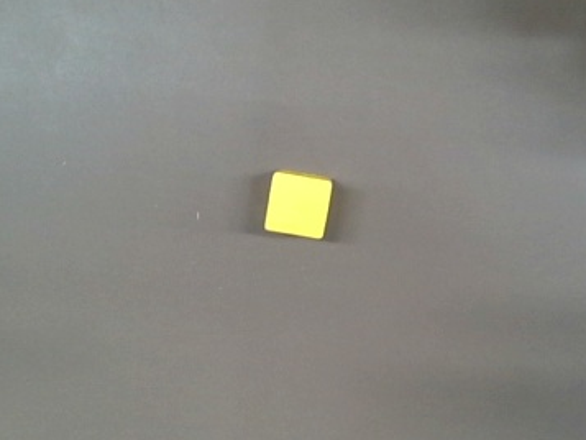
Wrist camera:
- To grasp the block, what opening width is needed (cm)? Just the number.
= 5.1
- camera to the block distance pls
I need it in cm. Just the number.
= 53.5
